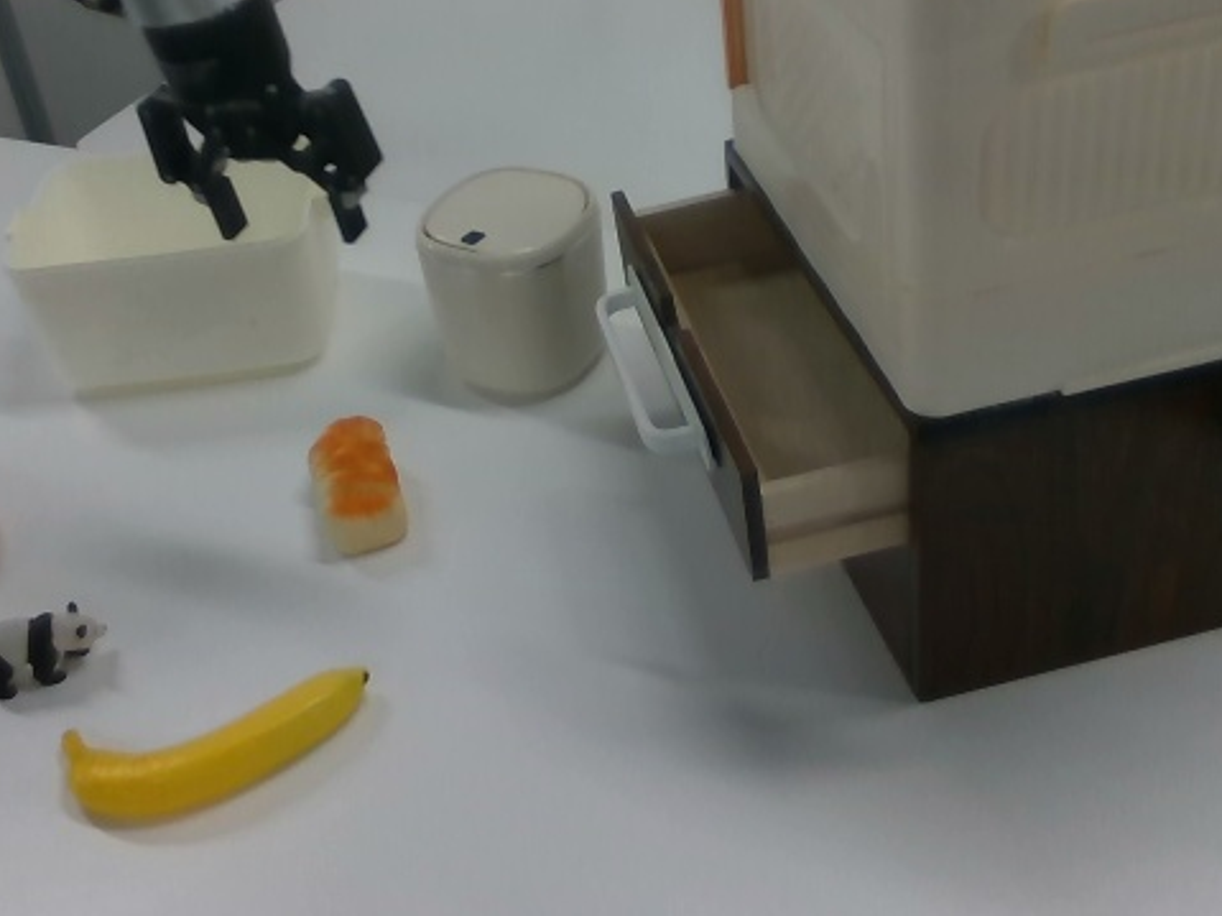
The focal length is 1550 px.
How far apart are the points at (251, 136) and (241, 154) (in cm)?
2.8
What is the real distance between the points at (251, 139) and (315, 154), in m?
0.038
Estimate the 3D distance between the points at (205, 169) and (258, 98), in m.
0.072
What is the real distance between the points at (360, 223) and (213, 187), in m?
0.103
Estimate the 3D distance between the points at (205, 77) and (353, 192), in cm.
11.4
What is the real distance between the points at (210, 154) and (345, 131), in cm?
9.6
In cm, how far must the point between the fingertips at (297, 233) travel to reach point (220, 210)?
5.0
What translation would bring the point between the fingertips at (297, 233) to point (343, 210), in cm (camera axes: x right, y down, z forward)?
3.4, -1.2, -4.1
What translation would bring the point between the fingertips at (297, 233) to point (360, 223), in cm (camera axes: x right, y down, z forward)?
4.4, -0.5, -3.6
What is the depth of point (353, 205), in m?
0.933
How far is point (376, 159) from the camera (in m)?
0.922
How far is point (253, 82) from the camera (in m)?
0.881
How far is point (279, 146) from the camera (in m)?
0.910
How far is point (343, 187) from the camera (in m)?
0.922
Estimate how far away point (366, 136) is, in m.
0.913
